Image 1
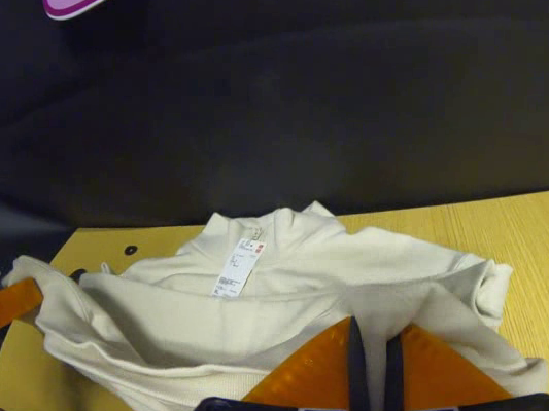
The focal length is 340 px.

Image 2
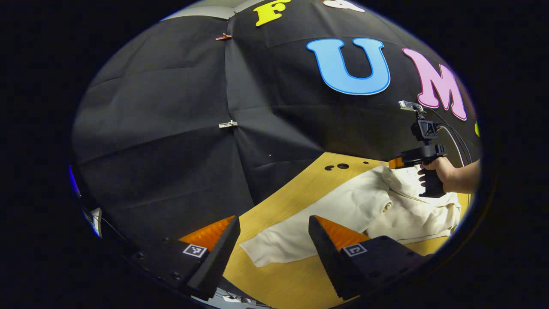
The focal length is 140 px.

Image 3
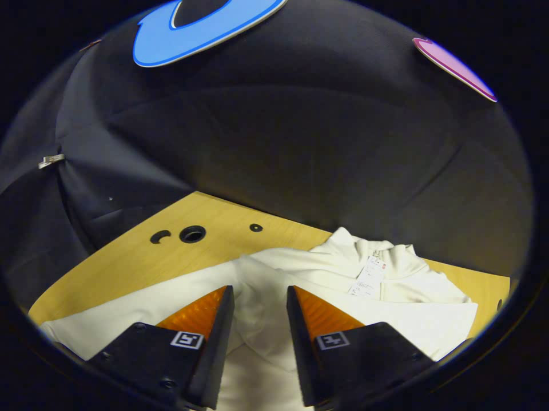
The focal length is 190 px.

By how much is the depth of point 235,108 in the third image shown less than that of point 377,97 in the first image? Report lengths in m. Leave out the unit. 0.041
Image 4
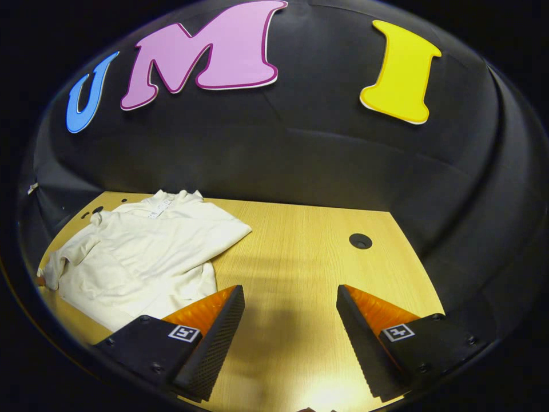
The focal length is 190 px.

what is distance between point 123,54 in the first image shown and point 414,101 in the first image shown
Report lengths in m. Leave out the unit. 0.242
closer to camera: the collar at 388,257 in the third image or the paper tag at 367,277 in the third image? paper tag
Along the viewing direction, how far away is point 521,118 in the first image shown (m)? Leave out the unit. 0.215
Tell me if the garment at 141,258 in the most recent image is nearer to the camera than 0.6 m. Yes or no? Yes
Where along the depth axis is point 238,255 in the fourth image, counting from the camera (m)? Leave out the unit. 0.346
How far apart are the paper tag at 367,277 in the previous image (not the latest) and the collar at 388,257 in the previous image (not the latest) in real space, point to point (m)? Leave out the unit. 0.065
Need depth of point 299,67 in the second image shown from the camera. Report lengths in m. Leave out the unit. 0.472
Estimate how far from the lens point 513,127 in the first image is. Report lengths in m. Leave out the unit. 0.226
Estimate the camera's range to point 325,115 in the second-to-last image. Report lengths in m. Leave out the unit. 0.182
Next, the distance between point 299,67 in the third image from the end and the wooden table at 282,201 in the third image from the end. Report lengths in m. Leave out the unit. 0.608
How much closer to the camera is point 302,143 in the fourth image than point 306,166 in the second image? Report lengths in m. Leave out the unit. 0.366
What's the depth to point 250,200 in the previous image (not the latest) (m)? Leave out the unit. 0.329
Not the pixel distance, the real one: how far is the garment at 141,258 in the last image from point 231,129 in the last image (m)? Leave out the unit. 0.347
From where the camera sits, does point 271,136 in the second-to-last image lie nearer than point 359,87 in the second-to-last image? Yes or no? No
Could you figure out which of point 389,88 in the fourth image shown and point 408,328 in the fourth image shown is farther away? point 389,88 in the fourth image shown
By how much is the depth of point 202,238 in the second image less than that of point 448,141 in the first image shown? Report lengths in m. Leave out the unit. 0.172
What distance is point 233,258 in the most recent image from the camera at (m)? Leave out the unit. 0.340
